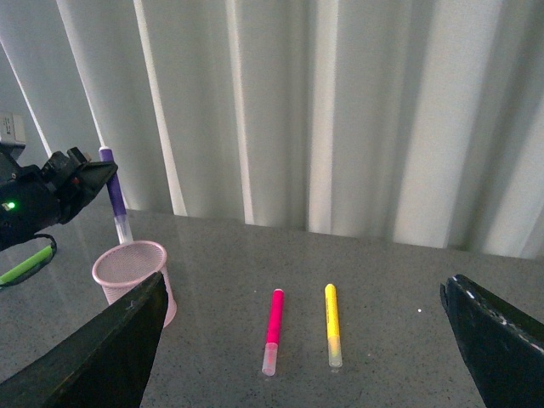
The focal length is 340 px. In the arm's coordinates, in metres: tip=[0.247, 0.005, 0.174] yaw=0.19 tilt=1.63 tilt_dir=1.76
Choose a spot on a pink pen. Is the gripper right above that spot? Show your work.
Pink pen: at (276, 309)
Where the gripper would land: below the picture
Error right in the picture ≈ -0.010 m
Error up in the picture ≈ 0.277 m
Picture right, in the arm's axes = (cos(yaw), sin(yaw)) = (cos(0.19), sin(0.19)) = (0.982, 0.189)
Picture up, in the arm's axes = (-sin(yaw), cos(yaw)) = (-0.189, 0.982)
Move = error right · picture right + error up · picture up = -0.010 · (0.982, 0.189) + 0.277 · (-0.189, 0.982) = (-0.062, 0.270) m
Goal = tip + move = (0.247, 0.005) + (-0.062, 0.270) = (0.185, 0.275) m
Distance to move = √((-0.062)² + 0.270²) = 0.277 m
Lined up (within 0.02 m)? 0.277 ≥ 0.02, so no
